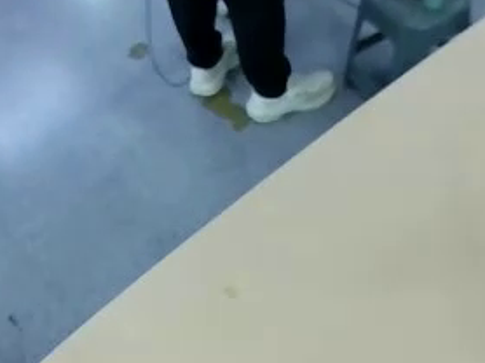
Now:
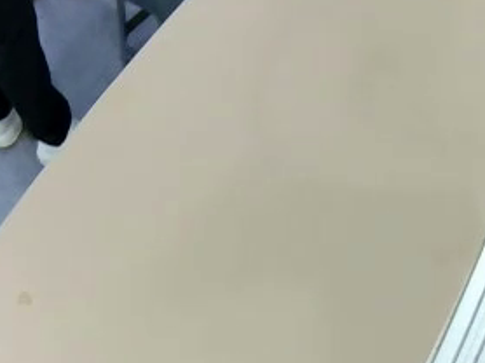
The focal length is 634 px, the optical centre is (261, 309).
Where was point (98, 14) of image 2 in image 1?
[328, 24]
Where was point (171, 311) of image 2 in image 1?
[378, 349]
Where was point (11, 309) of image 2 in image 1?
[214, 299]
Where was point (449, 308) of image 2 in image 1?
out of view
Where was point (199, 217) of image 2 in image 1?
[427, 264]
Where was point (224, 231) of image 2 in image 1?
[448, 285]
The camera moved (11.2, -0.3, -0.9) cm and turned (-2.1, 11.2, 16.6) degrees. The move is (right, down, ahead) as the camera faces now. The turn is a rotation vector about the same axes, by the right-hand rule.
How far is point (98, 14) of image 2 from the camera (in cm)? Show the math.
In image 1: (328, 24)
Lens distortion: too large to triangulate
Estimated depth ≈ 214.2 cm
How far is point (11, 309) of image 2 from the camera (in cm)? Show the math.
In image 1: (214, 299)
Lens distortion: too large to triangulate
Estimated depth ≈ 80.1 cm
